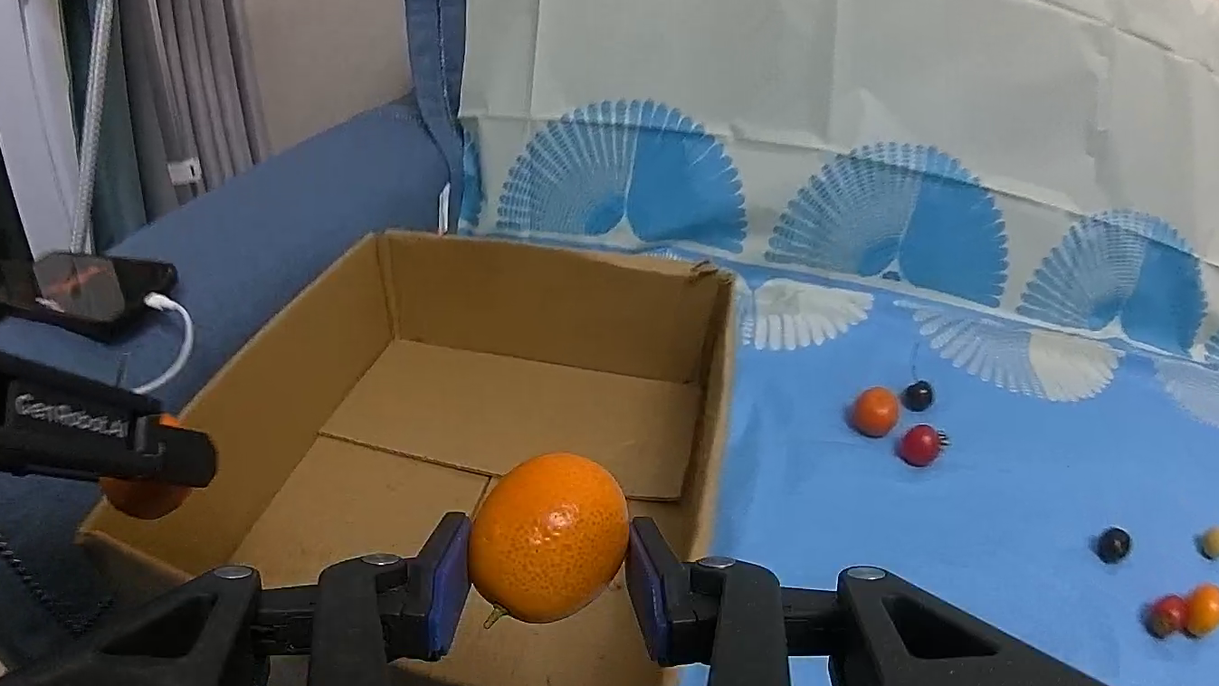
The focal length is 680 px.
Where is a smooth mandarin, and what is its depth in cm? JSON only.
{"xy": [548, 536], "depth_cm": 12.5}
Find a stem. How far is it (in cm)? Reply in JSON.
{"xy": [945, 440], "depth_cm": 45.8}
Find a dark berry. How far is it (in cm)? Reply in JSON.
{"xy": [1114, 545], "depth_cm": 35.9}
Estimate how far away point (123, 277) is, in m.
0.391
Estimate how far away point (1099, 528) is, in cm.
38.7
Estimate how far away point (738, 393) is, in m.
0.547
